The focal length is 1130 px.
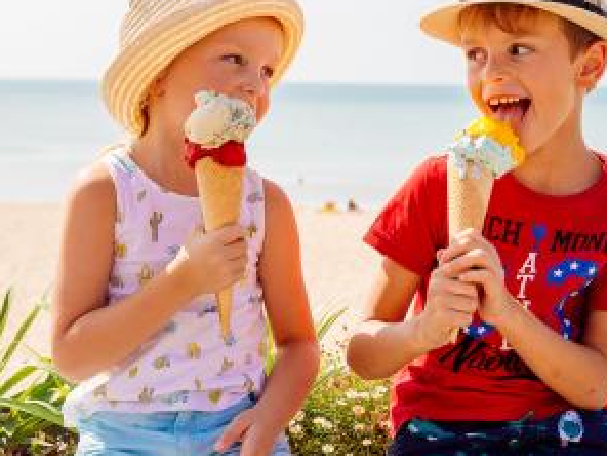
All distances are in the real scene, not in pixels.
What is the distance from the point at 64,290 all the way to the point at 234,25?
74 centimetres

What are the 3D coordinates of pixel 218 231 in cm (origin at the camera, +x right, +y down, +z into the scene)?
(-18, 1, 245)

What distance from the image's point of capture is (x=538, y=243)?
284 cm

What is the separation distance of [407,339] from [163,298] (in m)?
0.55

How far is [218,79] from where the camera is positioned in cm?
267

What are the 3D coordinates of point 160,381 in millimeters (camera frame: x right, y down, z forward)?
(-334, 358, 2691)

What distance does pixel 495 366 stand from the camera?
2.83 meters

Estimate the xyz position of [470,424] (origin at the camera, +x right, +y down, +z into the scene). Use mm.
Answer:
(413, 484, 2797)

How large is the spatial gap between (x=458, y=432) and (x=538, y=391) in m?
0.23

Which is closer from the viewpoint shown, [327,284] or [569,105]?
[569,105]

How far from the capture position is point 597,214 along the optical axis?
2.84m

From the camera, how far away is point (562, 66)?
9.14 feet

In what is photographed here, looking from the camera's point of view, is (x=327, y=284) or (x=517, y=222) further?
(x=327, y=284)

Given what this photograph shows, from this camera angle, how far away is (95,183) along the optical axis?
2.70 metres

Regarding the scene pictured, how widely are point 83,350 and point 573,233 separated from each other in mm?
1230

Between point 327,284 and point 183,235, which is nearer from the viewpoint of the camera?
point 183,235

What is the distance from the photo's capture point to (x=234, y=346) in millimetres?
2777

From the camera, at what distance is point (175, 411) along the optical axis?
2692 millimetres

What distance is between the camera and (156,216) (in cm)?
272

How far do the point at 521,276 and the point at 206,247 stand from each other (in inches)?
34.0

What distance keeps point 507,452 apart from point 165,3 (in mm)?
1362
